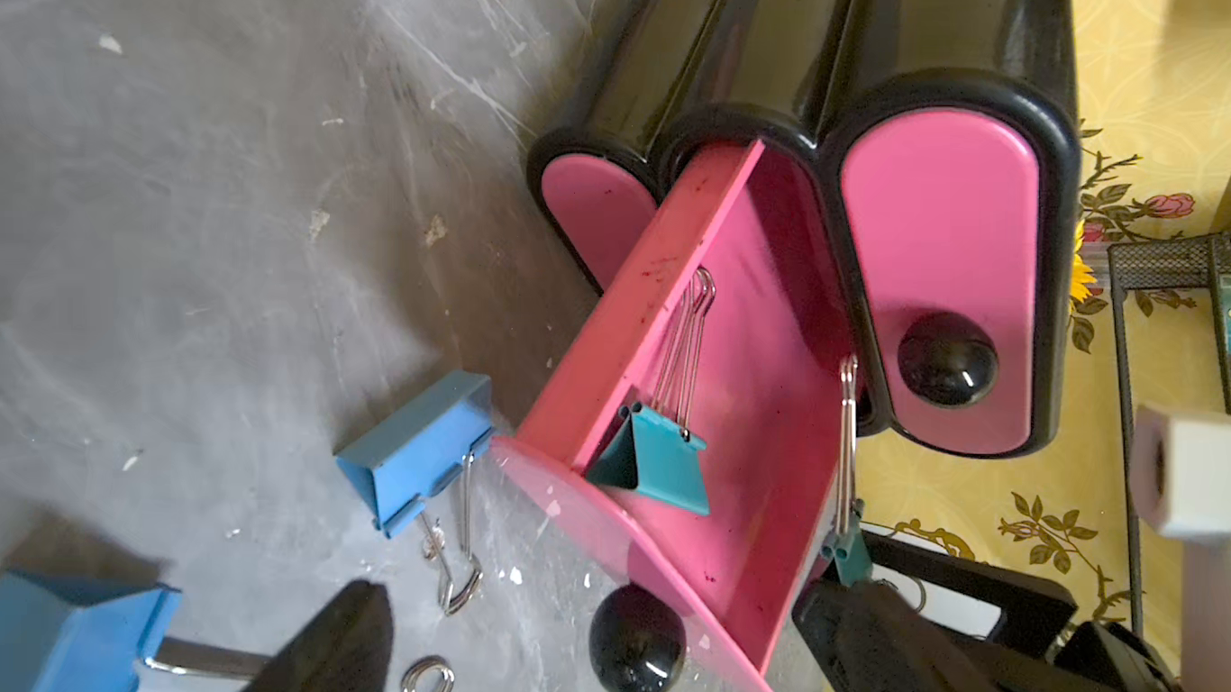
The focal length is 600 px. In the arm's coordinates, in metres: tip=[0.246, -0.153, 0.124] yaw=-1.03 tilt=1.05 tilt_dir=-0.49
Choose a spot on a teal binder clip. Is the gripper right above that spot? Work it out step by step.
Teal binder clip: at (648, 460)
Where the gripper would land: (238, 477)
Error right in the picture ≈ 0.084 m
Error up in the picture ≈ -0.005 m (measured parallel to the ground, though from here the point appears above the landing spot)
Picture right, in the arm's axes = (cos(yaw), sin(yaw)) = (cos(-1.03), sin(-1.03)) = (0.515, -0.857)
Picture up, in the arm's axes = (-sin(yaw), cos(yaw)) = (0.857, 0.515)
Move = error right × picture right + error up × picture up = 0.084 × (0.515, -0.857) + (-0.005) × (0.857, 0.515) = (0.039, -0.075) m
Target = tip + move = (0.246, -0.153) + (0.039, -0.075) = (0.285, -0.228) m
Distance to move = √(0.039² + (-0.075)²) = 0.085 m
Lined up (within 0.02 m)? 0.085 ≥ 0.02, so no
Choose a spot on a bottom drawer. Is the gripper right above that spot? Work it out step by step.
Bottom drawer: at (726, 566)
Where the gripper would land: (238, 477)
Error right in the picture ≈ 0.158 m
Error up in the picture ≈ -0.066 m
Picture right, in the arm's axes = (cos(yaw), sin(yaw)) = (cos(-1.03), sin(-1.03)) = (0.515, -0.857)
Picture up, in the arm's axes = (-sin(yaw), cos(yaw)) = (0.857, 0.515)
Move = error right × picture right + error up × picture up = 0.158 × (0.515, -0.857) + (-0.066) × (0.857, 0.515) = (0.025, -0.169) m
Target = tip + move = (0.246, -0.153) + (0.025, -0.169) = (0.271, -0.322) m
Distance to move = √(0.025² + (-0.169)²) = 0.171 m
Lined up (within 0.02 m)? 0.171 ≥ 0.02, so no
